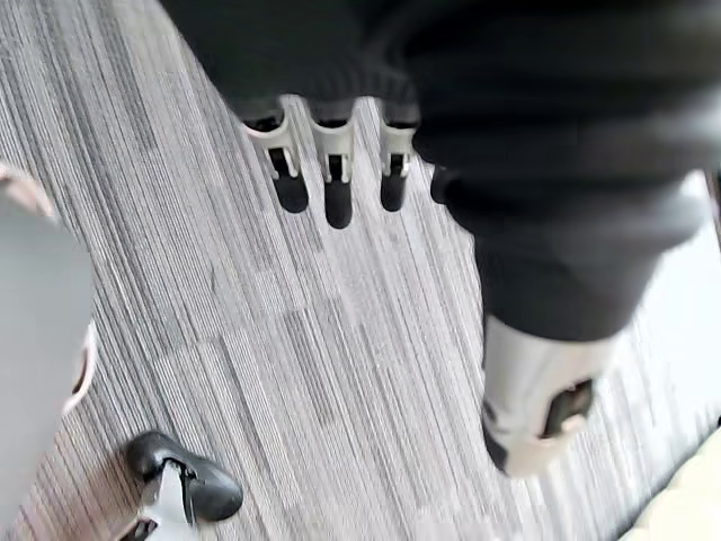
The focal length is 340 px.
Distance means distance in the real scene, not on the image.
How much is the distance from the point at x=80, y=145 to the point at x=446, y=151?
660 millimeters
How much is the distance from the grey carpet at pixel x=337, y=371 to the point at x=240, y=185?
383 millimeters
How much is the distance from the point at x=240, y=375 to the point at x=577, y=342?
603 millimeters
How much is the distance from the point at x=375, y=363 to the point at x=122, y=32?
708 millimeters
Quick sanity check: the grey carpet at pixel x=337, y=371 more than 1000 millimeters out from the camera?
no
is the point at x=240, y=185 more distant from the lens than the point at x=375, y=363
no
